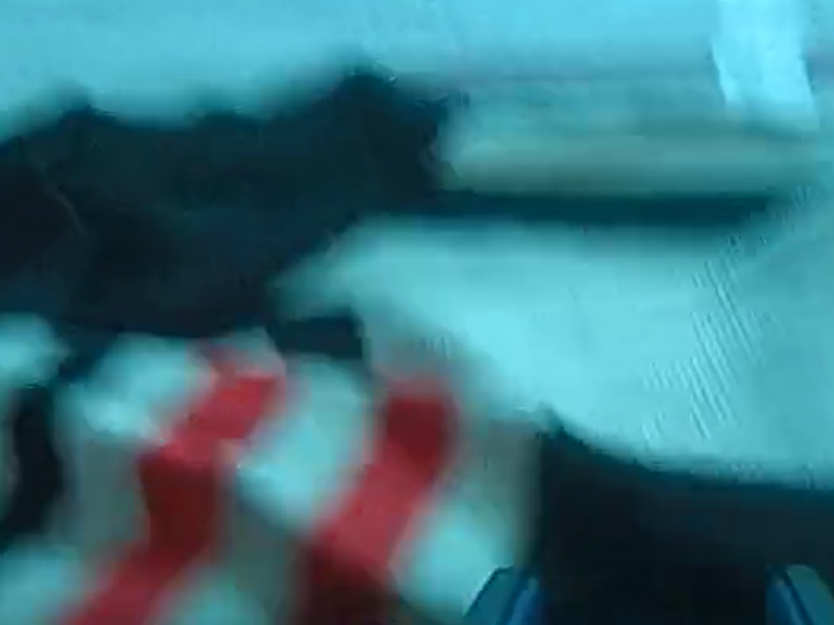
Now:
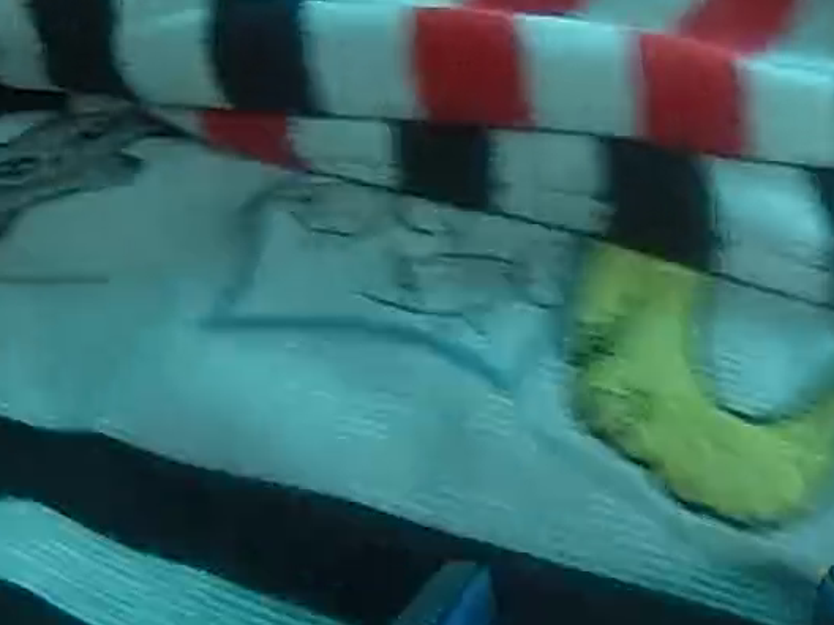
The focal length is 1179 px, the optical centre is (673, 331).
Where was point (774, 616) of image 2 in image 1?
out of view
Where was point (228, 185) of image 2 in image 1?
out of view
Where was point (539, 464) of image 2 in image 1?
out of view
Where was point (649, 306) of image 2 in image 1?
out of view
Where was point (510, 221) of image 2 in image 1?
out of view
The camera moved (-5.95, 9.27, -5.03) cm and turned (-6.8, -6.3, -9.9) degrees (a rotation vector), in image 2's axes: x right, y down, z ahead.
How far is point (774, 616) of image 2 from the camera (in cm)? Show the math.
Same point in image 1: out of view, so can't triangulate
Depth by eye ~ 16.0 cm
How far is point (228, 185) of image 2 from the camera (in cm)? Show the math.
Same point in image 1: out of view, so can't triangulate
Depth by eye ~ 21.4 cm
